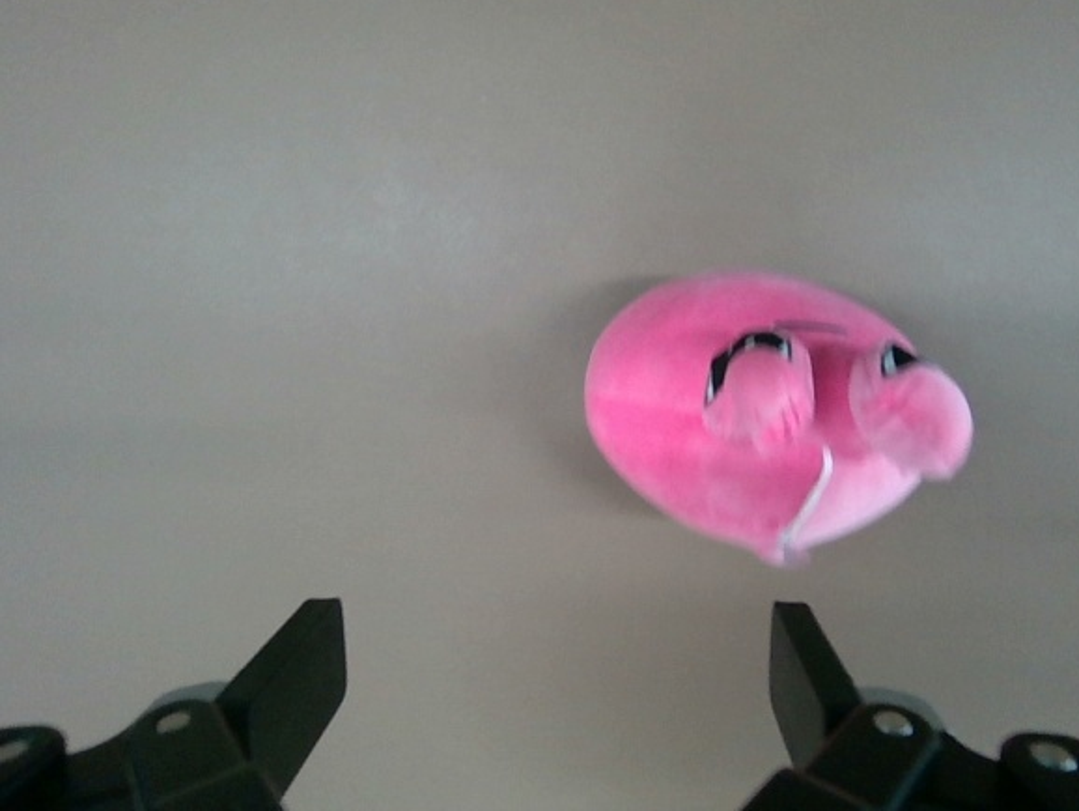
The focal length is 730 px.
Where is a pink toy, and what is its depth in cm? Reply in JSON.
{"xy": [756, 400], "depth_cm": 28.5}
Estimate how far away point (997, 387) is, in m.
0.463
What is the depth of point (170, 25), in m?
0.425
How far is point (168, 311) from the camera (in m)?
0.447
